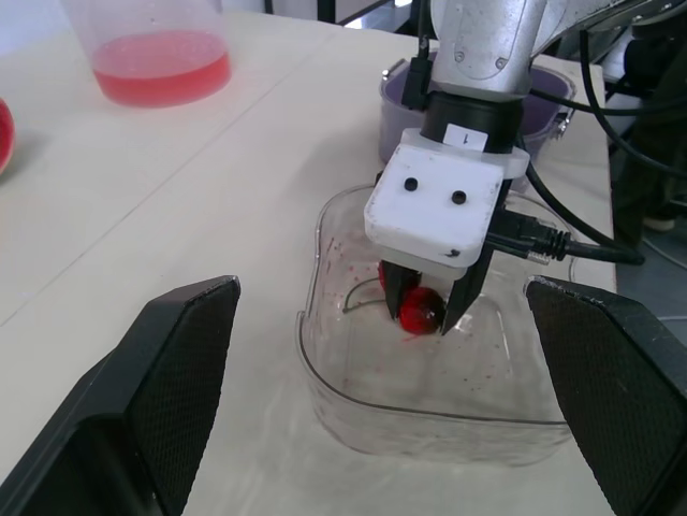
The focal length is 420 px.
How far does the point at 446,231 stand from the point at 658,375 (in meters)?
0.095

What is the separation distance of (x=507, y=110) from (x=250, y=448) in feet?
0.692

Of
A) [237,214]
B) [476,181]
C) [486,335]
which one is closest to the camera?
[476,181]

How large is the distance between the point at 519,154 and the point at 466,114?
0.107 ft

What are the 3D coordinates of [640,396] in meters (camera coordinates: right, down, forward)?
(0.045, 0.021, 0.064)

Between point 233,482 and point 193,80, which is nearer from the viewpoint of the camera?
point 233,482

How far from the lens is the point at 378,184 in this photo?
0.164 meters

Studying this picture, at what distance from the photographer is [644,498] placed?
2.48 inches

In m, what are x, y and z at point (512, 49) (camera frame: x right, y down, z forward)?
(0.067, -0.083, 0.169)

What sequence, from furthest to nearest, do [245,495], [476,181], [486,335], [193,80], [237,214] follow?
[193,80], [237,214], [486,335], [245,495], [476,181]

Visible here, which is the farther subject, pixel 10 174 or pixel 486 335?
pixel 10 174

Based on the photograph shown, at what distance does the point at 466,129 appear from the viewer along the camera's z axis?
7.48 inches

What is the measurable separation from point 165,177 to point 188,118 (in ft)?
0.384

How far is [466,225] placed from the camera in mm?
152

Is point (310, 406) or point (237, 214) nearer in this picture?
point (310, 406)

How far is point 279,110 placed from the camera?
19.28 inches

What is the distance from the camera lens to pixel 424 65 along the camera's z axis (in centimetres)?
20.1

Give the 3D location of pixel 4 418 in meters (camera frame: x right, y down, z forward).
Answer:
(-0.192, 0.090, 0.233)

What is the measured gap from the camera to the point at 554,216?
36.6 centimetres

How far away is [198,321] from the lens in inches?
2.94

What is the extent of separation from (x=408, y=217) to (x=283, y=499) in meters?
0.157

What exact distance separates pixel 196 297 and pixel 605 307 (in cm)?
7.3

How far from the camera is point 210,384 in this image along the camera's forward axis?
3.11 inches
